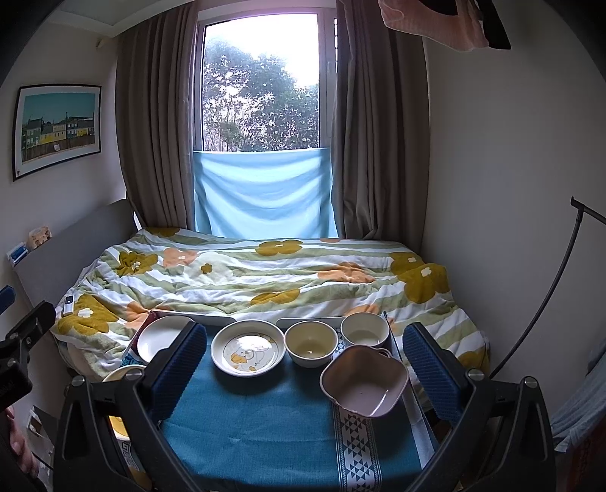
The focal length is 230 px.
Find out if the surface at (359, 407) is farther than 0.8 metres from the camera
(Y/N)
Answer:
N.
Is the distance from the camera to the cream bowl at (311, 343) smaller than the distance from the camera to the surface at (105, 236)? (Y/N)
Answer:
Y.
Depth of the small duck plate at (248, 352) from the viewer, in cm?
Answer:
48
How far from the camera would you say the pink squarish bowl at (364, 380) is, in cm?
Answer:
43
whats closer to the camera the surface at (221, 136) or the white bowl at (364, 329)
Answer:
white bowl at (364, 329)
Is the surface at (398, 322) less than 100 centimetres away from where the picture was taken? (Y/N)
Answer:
Y.
